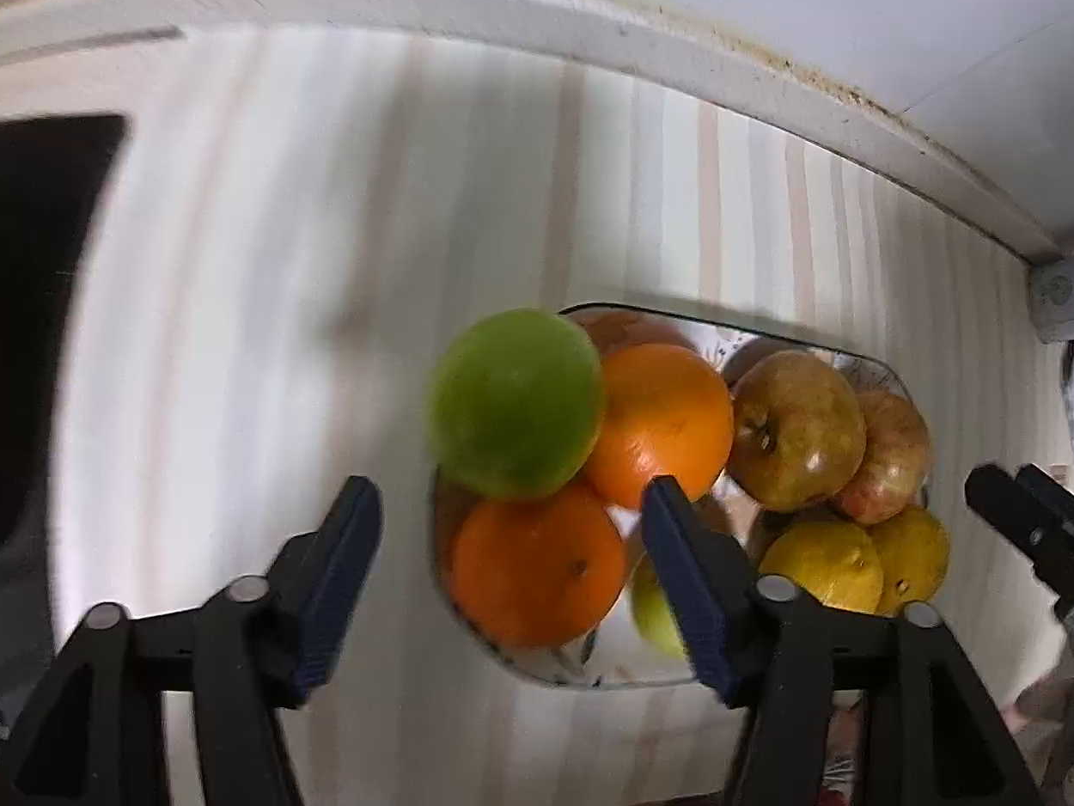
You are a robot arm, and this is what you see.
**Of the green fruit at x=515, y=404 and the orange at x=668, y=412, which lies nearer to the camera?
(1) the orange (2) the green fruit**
2

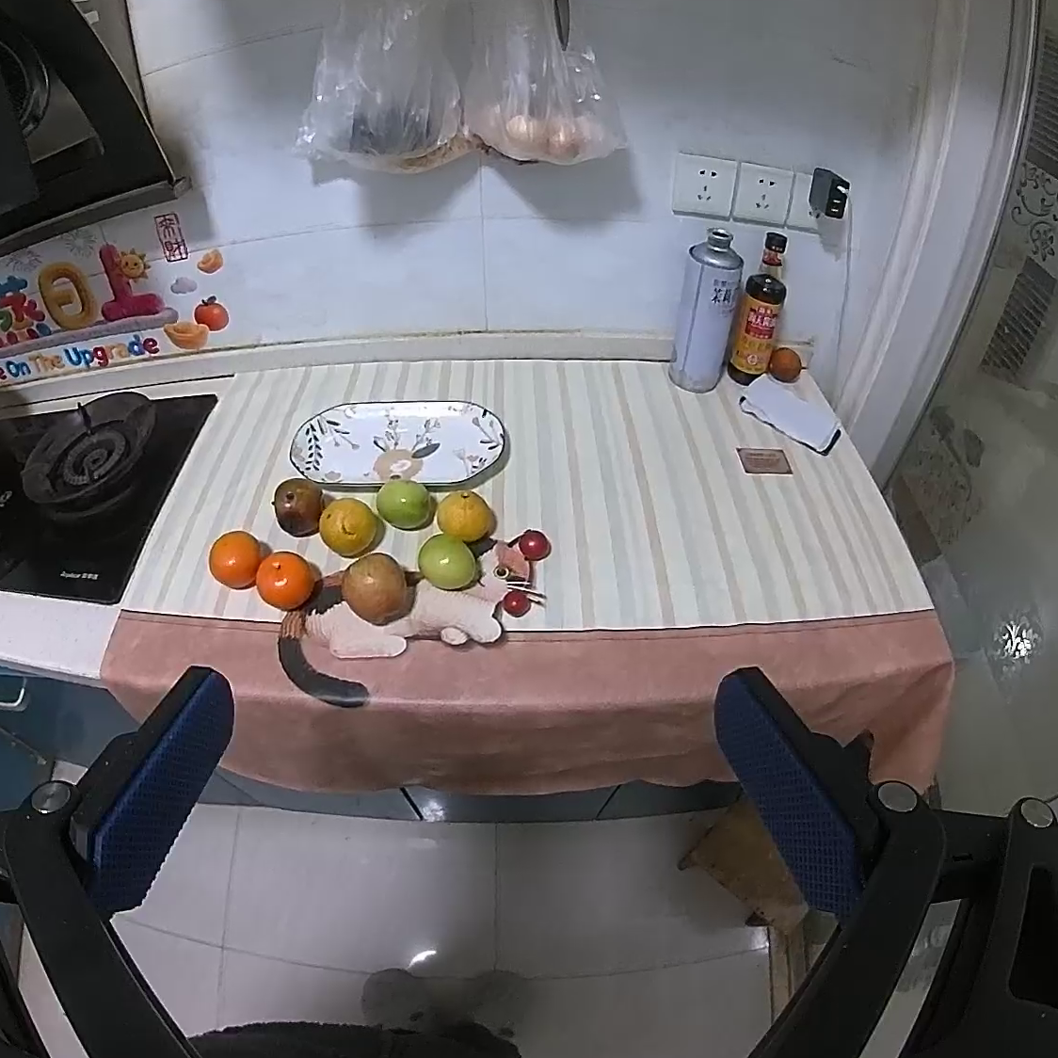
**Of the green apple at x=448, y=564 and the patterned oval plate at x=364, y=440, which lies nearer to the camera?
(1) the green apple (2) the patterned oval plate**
1

